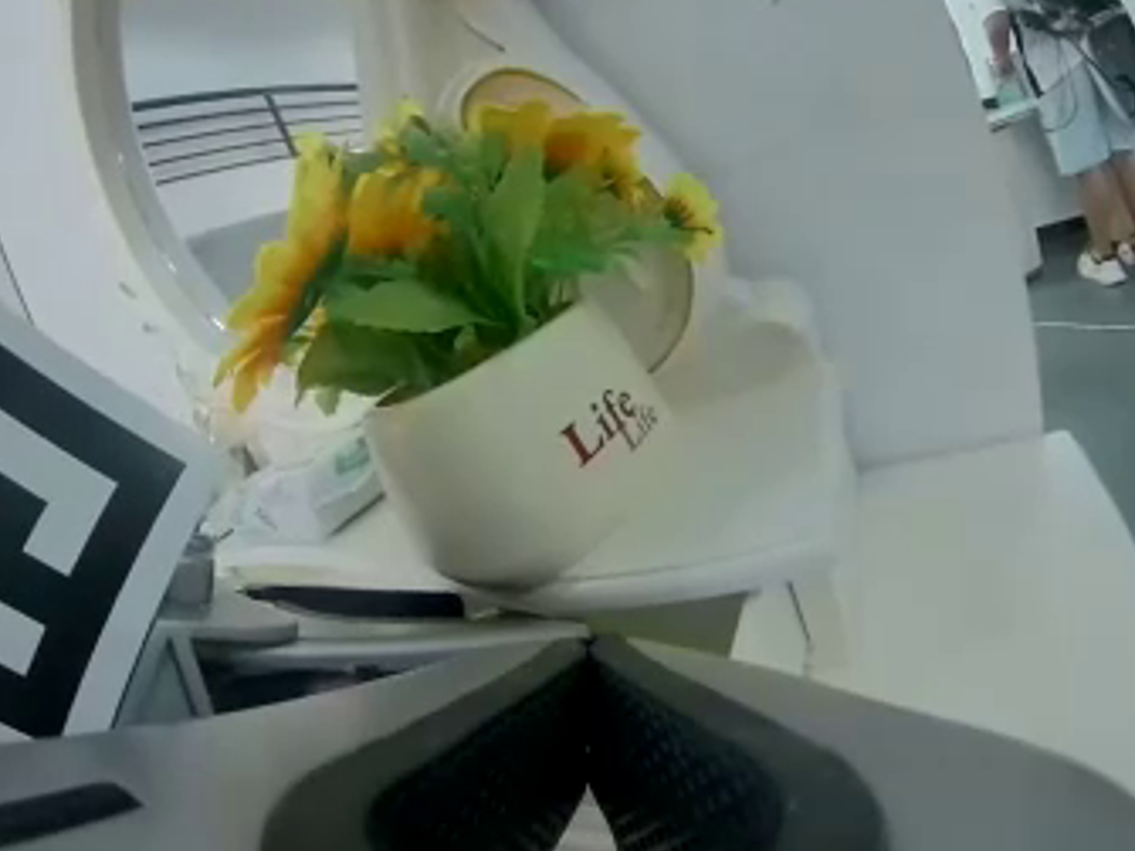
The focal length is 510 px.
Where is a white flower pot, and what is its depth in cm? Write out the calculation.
Pixel: (513, 466)
Opposite edges: (485, 365), (581, 555)
Apparent span = √((581 - 485)² + (555 - 365)²) = 213 px
Real span ≈ 7.3 cm
Depth = focal length · real span / apparent span = 510 · 7.3 / 213 = 17.5 cm
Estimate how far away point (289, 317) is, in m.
0.169
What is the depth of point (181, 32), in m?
2.981
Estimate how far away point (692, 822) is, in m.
0.068
